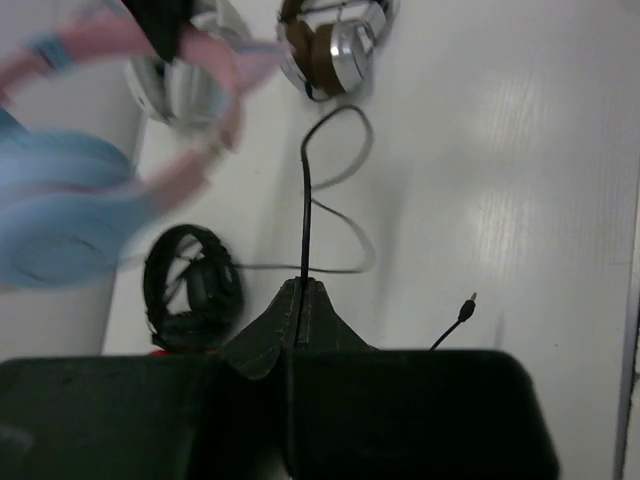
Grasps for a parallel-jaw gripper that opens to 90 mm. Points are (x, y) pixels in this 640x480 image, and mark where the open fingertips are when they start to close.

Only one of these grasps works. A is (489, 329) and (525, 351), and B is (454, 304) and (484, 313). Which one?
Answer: B

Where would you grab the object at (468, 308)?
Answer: [[451, 306], [484, 319]]

